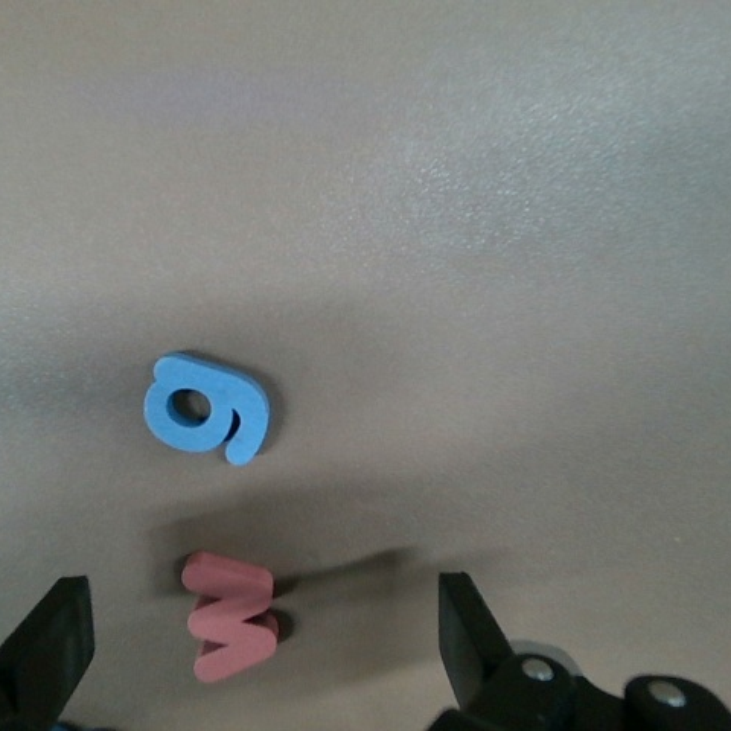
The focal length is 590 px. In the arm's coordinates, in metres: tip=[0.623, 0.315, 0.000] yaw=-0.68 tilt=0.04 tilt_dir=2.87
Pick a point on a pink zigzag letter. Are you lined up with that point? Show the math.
Pink zigzag letter: pixel (229, 612)
Going straight down, the gripper lands at: (266, 582)
Offset right in the picture ≈ -0.011 m
Offset up in the picture ≈ -0.007 m
Picture right, in the arm's axes = (cos(yaw), sin(yaw)) = (cos(-0.68), sin(-0.68)) = (0.778, -0.629)
Picture up, in the arm's axes = (-sin(yaw), cos(yaw)) = (0.629, 0.778)
Move = offset right × picture right + offset up × picture up = -0.011 × (0.778, -0.629) + (-0.007) × (0.629, 0.778) = (-0.013, 0.001) m
Goal = tip + move = (0.623, 0.315) + (-0.013, 0.001) = (0.610, 0.316) m
Distance to move = √((-0.013)² + 0.001²) = 0.013 m
Lined up (within 0.02 m)? 0.013 < 0.02, so yes
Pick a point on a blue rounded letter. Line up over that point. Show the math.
Blue rounded letter: pixel (206, 408)
Going straight down, the gripper lands at: (266, 582)
Offset right in the picture ≈ -0.016 m
Offset up in the picture ≈ 0.049 m
Picture right, in the arm's axes = (cos(yaw), sin(yaw)) = (cos(-0.68), sin(-0.68)) = (0.778, -0.629)
Picture up, in the arm's axes = (-sin(yaw), cos(yaw)) = (0.629, 0.778)
Move = offset right × picture right + offset up × picture up = -0.016 × (0.778, -0.629) + 0.049 × (0.629, 0.778) = (0.018, 0.048) m
Goal = tip + move = (0.623, 0.315) + (0.018, 0.048) = (0.641, 0.363) m
Distance to move = √(0.018² + 0.048²) = 0.051 m
Lined up before the move (within 0.02 m)? 0.051 ≥ 0.02, so no
